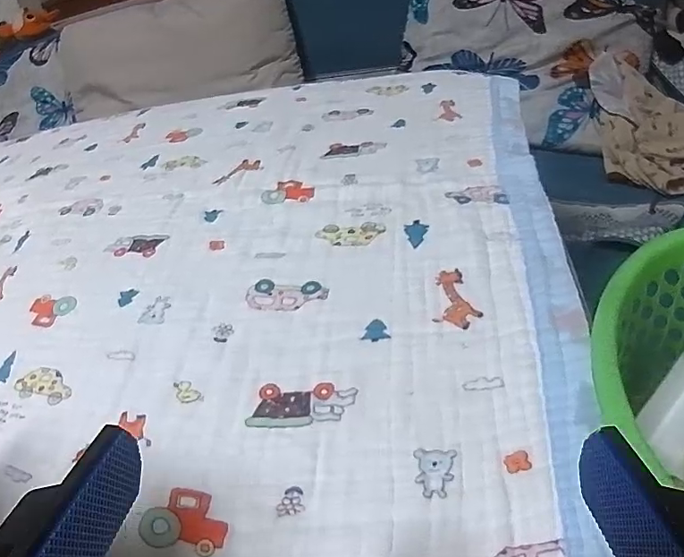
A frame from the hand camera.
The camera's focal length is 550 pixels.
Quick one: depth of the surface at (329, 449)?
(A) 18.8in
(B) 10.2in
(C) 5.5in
(B) 10.2in
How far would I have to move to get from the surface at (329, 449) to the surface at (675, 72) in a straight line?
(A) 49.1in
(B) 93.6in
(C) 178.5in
(A) 49.1in
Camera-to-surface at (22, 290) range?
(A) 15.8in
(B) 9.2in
(A) 15.8in
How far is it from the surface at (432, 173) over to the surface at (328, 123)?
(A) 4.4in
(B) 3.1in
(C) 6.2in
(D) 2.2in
(C) 6.2in
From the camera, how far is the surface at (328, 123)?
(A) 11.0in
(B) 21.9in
(B) 21.9in
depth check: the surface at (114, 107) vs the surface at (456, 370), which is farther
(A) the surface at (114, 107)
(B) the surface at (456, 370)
(A) the surface at (114, 107)
